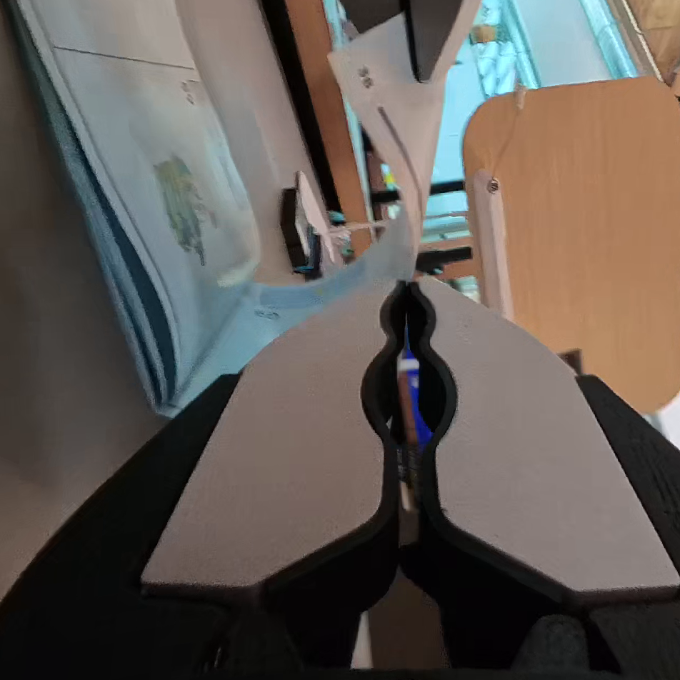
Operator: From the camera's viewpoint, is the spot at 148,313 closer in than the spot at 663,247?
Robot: yes
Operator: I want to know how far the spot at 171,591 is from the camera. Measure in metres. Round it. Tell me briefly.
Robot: The depth is 0.07 m.
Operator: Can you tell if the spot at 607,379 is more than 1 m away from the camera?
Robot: no
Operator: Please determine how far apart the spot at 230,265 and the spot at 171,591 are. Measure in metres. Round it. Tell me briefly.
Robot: Somewhere around 0.18 m.
